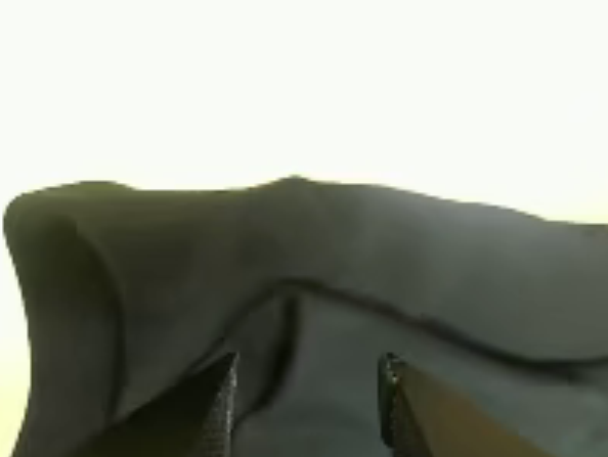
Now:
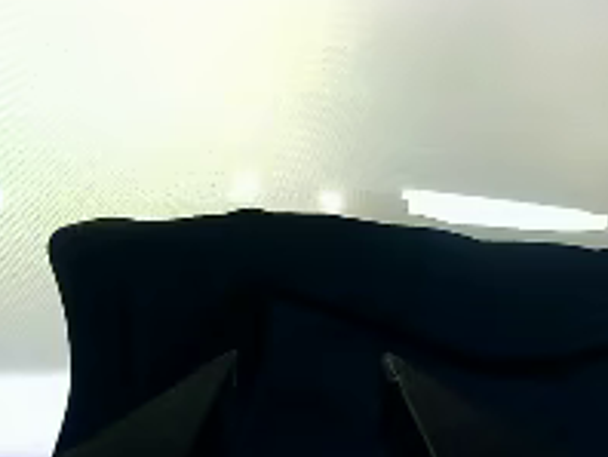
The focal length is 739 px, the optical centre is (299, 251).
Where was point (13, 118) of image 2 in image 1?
out of view
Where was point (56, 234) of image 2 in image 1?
[15, 202]
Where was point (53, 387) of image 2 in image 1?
[4, 394]
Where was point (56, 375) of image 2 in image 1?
[9, 379]
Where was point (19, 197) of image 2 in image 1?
out of view
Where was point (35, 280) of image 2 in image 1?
out of view
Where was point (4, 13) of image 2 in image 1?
out of view
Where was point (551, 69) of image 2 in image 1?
out of view
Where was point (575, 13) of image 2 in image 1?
out of view
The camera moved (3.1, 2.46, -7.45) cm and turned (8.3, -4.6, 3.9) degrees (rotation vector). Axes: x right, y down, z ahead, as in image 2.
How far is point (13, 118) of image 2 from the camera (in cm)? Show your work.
In image 1: out of view, so can't triangulate
Estimated depth ≈ 24.6 cm
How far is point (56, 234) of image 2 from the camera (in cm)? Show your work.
In image 1: (15, 202)
Lens distortion: small
Corrected for the turn = (15, 202) rotated by (-8.3, 4.6, -3.9) degrees = (82, 326)
Disparity in y = 326 − 234 = 92 px
Pixels from centre = 326 − 251 = 75 px
Depth = (focal length × move down − pixels from centre × move ahead) ÷ disparity = (739 × 2.46 − 75 × (-7.45)) ÷ 92 = (1817.94 − (-558.75)) ÷ 92 = 2376.69 ÷ 92 = 25.8 cm
